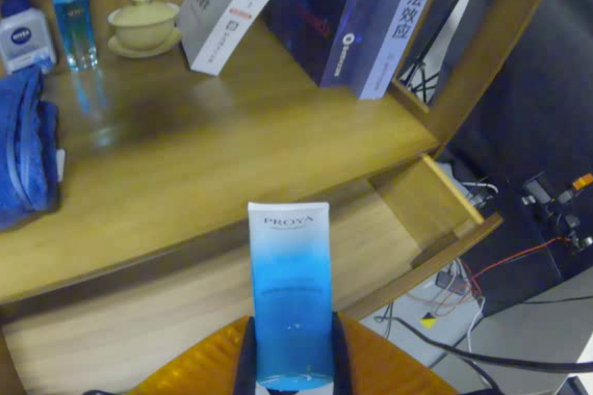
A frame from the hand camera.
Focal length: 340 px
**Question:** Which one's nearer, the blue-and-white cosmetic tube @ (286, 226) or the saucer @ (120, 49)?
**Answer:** the blue-and-white cosmetic tube

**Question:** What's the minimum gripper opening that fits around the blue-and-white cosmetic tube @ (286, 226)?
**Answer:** 3.5 cm

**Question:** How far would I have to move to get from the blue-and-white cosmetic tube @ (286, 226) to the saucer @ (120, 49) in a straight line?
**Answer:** 33.2 cm

